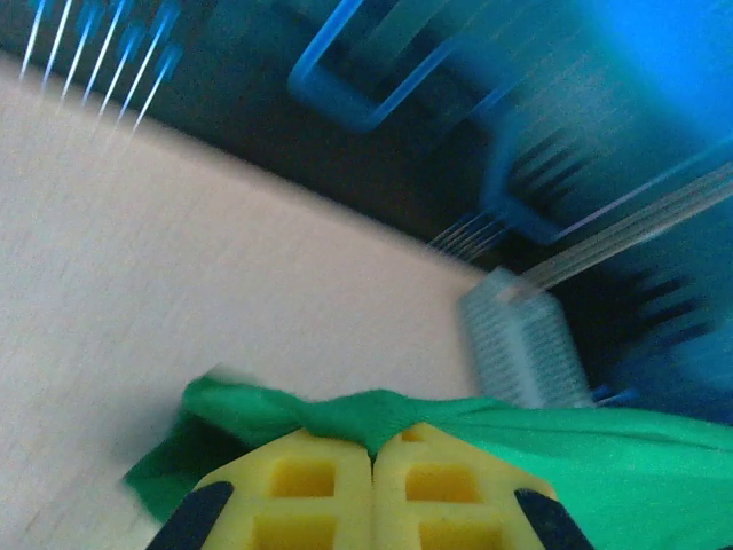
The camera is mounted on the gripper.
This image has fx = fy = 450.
**Ranking the cloth seen at 378,415 and pixel 78,450 by distance from the camera, which comes out farther?**
pixel 78,450

**Can you tell me which is farther away, pixel 75,228 or pixel 176,229?**
pixel 176,229

**Checking: how far is pixel 313,133 from my camera right now?**
approx. 0.571 m

**please estimate depth for pixel 99,47**
approx. 0.443 m

**Tell me the distance from the viewpoint to pixel 553,226.**
approx. 0.819 m

